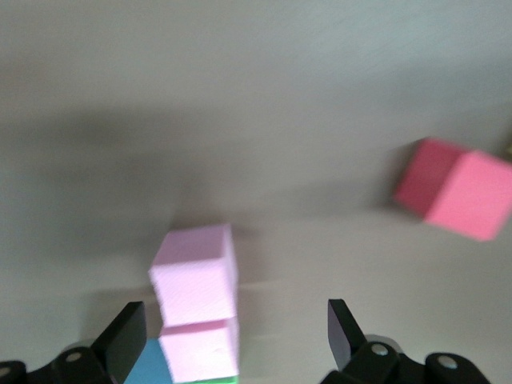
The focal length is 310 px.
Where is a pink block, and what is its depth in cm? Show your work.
Location: (458, 187)
Endpoints: (444, 227), (471, 150)
Apparent span = √((471 - 444)² + (227 - 150)²) = 82 px
Real span ≈ 6.3 cm
Depth = focal length × real span / apparent span = 310 × 6.3 / 82 = 23.8 cm
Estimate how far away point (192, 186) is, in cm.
28.7
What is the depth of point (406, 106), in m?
0.270
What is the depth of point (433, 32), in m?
0.250
